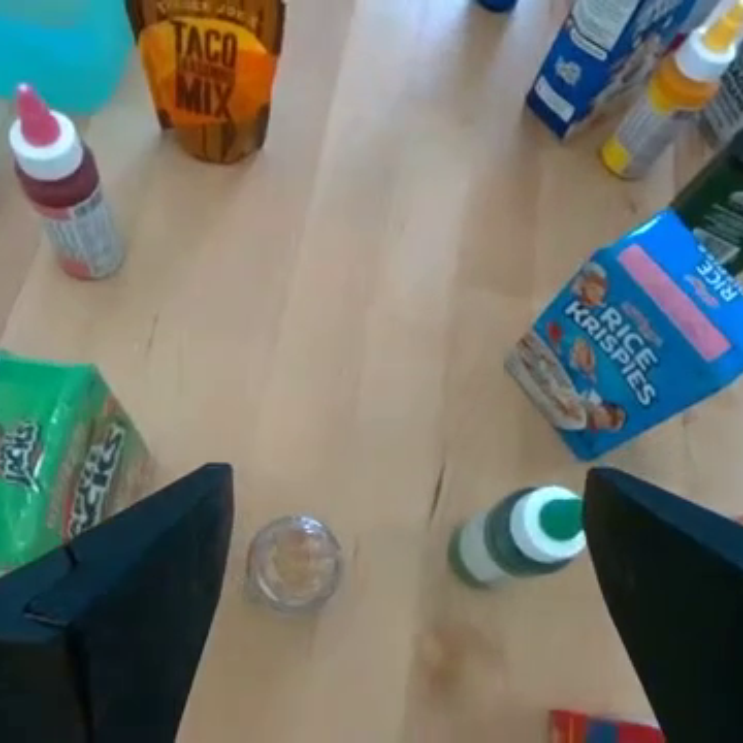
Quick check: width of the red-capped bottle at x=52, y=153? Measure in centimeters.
3.4 centimeters
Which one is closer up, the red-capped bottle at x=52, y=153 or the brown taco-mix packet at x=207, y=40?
The red-capped bottle
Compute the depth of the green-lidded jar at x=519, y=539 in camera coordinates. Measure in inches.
10.1 inches
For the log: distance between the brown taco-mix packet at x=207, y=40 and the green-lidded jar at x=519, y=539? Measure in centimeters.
28.1 centimeters
